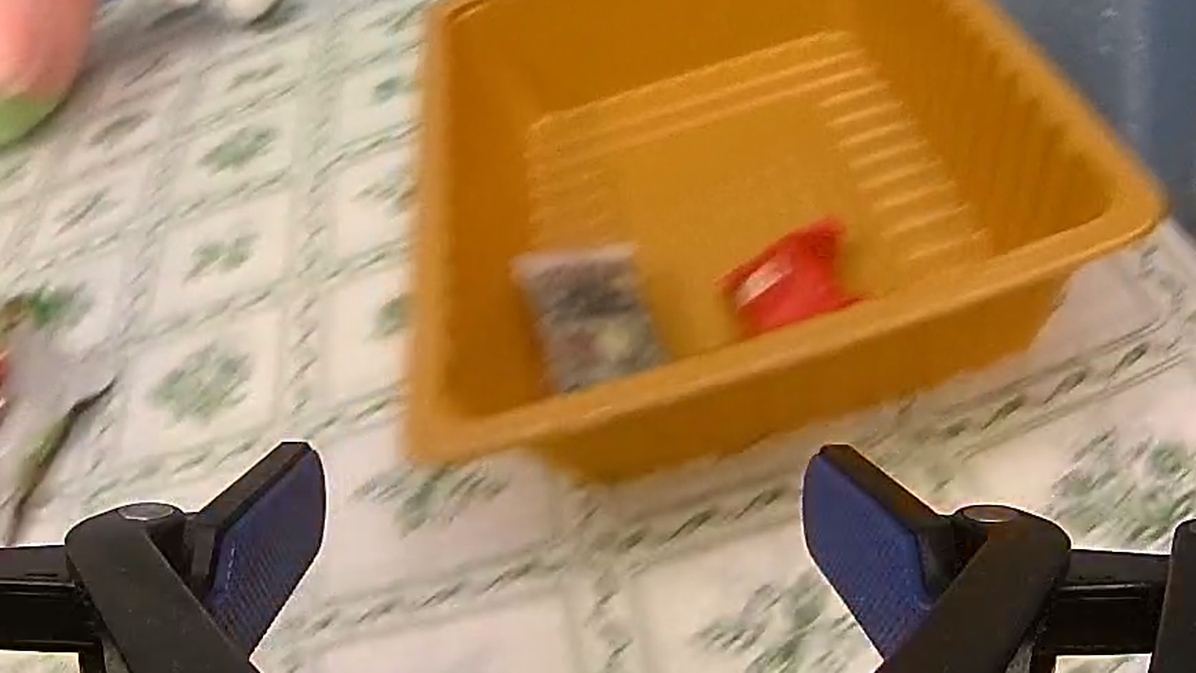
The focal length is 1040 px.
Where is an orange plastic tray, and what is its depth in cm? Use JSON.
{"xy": [708, 87], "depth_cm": 45.5}
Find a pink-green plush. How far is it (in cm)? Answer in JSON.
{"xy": [4, 18], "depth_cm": 58.6}
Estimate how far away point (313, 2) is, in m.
0.67
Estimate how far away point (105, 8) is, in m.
0.83
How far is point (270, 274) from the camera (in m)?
0.45
